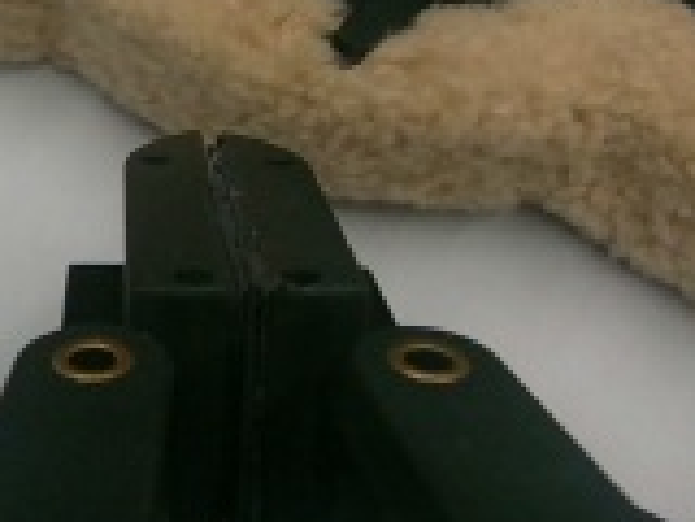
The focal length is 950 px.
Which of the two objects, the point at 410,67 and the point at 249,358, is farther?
the point at 410,67

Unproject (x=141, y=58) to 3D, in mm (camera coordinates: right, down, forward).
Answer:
(-33, -32, 147)

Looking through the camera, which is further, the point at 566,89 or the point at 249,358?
the point at 566,89

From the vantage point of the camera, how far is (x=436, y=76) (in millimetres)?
142

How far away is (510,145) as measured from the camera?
0.477ft

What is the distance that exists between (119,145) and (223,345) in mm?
89

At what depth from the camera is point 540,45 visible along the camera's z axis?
14.7 centimetres

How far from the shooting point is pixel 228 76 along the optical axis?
138mm

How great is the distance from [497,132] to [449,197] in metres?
0.013

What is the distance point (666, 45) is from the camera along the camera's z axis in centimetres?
14.6

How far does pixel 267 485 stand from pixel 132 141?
0.092 metres

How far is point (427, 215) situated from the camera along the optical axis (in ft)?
0.532

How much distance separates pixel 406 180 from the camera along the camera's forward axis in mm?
146

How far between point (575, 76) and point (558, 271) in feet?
0.106

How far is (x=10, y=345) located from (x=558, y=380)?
82mm

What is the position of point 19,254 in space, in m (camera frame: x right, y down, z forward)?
(-0.053, -0.001, 0.146)

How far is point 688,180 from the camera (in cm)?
14.6

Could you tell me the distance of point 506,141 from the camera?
14.4cm

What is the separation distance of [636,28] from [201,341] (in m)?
0.094

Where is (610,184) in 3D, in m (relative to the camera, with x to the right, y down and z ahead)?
(0.038, -0.011, 0.151)

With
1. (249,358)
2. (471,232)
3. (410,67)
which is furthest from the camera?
(471,232)

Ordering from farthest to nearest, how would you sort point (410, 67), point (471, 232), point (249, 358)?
point (471, 232) > point (410, 67) > point (249, 358)
